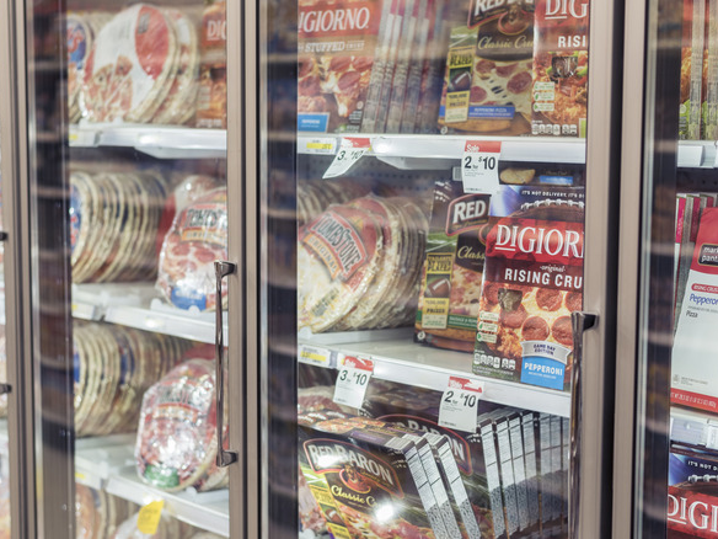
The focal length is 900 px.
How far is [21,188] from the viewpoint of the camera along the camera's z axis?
2.37 metres

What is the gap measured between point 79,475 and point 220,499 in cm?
44

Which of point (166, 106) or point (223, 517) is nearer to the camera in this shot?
point (223, 517)

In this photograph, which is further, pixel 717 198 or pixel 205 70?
pixel 205 70

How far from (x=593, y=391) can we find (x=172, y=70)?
1534 millimetres

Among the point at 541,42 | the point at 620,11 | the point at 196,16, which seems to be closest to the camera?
the point at 620,11

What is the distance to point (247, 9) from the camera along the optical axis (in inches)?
70.2

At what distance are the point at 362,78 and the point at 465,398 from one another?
2.43ft

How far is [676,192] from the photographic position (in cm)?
134

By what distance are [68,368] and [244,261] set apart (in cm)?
89

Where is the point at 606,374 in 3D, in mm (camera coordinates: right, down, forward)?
(368, 156, 1335)

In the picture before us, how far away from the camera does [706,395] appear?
143cm

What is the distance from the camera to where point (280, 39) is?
1.82 m

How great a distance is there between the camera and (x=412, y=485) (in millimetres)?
1808

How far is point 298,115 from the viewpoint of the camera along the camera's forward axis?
1.99 metres

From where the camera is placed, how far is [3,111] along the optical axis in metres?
2.36

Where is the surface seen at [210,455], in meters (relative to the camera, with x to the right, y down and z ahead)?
(-0.38, 0.48, 2.31)

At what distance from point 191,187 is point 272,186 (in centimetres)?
70

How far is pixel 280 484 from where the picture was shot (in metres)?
1.90

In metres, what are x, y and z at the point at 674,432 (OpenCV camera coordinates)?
(0.48, 0.25, 1.37)

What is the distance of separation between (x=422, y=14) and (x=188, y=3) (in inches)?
31.1

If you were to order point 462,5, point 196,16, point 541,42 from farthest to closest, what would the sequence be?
point 196,16 > point 462,5 > point 541,42

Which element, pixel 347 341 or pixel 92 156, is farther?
pixel 92 156
